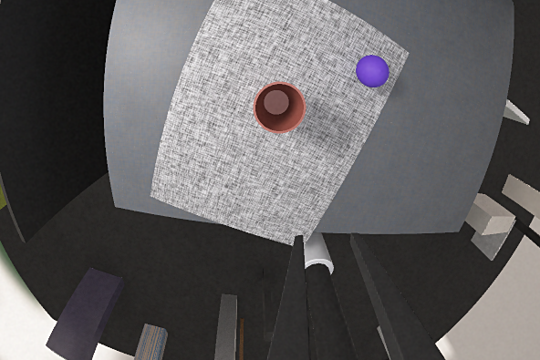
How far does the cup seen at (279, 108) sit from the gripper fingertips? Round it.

Estimated at 30 centimetres.

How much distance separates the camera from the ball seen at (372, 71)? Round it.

Its depth is about 30 centimetres.

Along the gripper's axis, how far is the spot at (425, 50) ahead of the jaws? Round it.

Around 31 centimetres to go.

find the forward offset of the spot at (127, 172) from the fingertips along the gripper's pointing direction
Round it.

26 centimetres.

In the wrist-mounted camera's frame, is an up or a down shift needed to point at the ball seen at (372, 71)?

I'd say up.

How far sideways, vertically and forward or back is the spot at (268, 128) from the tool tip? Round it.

Head 5 centimetres left, 3 centimetres up and 20 centimetres forward.

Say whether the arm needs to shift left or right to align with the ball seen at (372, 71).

right

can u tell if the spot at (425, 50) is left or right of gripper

Right, I think.

